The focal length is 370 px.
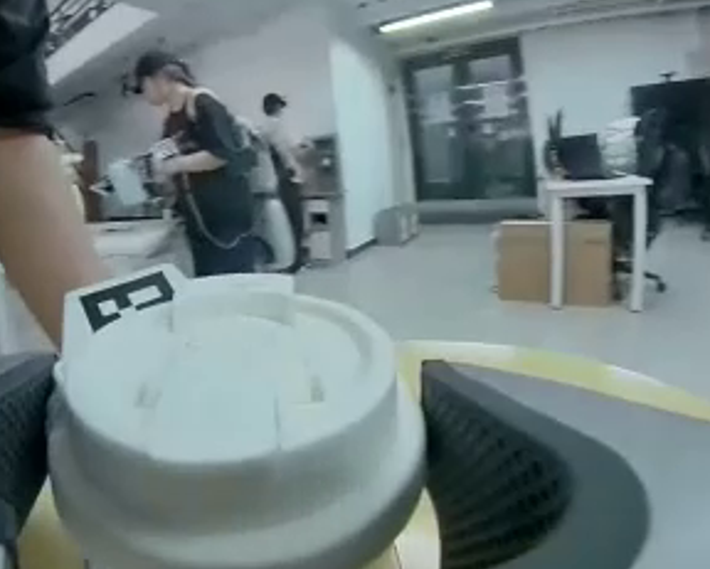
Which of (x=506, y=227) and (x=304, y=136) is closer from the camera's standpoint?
(x=506, y=227)

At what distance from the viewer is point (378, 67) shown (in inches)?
180.19

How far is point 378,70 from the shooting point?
15.018 feet

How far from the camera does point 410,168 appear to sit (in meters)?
5.59

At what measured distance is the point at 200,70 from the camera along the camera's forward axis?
13.225 feet

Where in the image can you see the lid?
[223,407]

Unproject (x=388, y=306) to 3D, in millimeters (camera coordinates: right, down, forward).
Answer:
(240, 161, 2849)

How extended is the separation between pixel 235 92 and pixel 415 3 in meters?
2.44

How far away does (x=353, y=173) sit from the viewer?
4008 millimetres

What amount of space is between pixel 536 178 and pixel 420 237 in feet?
6.19

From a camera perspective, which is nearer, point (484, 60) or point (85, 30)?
point (85, 30)

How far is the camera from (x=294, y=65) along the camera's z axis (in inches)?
142.07

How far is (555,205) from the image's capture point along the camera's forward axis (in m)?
2.28

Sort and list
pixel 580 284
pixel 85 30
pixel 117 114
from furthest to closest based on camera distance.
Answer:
pixel 117 114 → pixel 85 30 → pixel 580 284

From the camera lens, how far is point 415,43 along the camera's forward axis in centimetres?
489.7

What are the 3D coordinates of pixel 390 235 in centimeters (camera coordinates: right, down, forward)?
(42.7, -56.4, 449.9)

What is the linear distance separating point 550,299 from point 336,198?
2147 mm

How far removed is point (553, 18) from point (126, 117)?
6050mm
